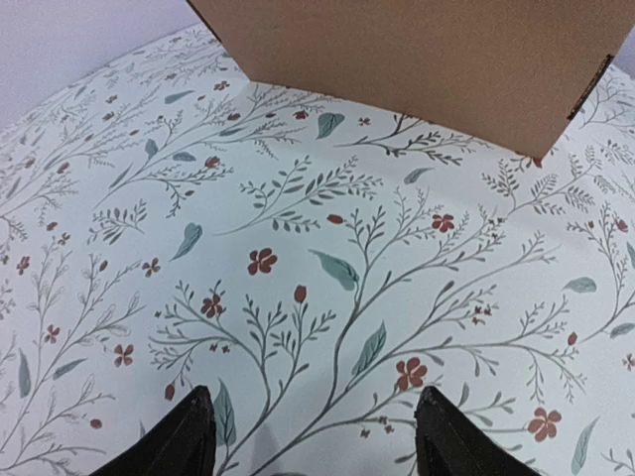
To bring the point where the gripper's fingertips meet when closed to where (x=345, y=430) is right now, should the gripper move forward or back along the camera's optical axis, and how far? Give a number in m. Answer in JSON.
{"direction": "forward", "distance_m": 0.036}

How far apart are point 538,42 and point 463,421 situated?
0.540 feet

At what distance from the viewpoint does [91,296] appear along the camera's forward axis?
17.6 cm

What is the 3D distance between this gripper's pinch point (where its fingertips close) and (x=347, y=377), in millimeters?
54

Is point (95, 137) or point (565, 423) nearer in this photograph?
point (565, 423)

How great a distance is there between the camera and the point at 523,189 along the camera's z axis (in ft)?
0.64

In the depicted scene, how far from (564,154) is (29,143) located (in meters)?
0.55

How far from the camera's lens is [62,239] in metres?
0.20

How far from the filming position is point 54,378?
0.15 meters

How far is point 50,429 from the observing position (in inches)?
5.02

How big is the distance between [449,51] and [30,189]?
36.5 centimetres

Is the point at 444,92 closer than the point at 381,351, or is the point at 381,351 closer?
the point at 381,351

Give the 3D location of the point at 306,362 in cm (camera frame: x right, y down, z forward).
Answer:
(-0.4, 6.0, 14.8)

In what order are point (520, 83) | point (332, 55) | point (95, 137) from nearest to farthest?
point (520, 83) → point (332, 55) → point (95, 137)

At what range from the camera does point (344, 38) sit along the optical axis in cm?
18.8

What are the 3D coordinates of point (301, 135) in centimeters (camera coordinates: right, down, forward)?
(-1.0, -7.0, 23.8)

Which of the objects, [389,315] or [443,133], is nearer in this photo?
[389,315]

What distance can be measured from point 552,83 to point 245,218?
7.63 inches

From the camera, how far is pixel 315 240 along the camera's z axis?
0.19 meters

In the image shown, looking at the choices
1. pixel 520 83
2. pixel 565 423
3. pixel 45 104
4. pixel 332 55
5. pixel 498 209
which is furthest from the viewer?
pixel 45 104

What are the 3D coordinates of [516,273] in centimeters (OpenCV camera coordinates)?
(11.1, 2.2, 16.2)

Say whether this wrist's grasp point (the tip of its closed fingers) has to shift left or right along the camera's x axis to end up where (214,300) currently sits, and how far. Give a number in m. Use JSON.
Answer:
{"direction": "left", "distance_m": 0.053}

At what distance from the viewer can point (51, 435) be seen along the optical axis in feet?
0.41

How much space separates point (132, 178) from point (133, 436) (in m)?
0.18

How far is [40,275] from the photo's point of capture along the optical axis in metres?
0.19

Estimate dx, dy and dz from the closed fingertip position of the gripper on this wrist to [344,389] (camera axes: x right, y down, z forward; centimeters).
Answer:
(1.3, 1.7, 4.7)

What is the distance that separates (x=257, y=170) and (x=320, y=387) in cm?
14.3
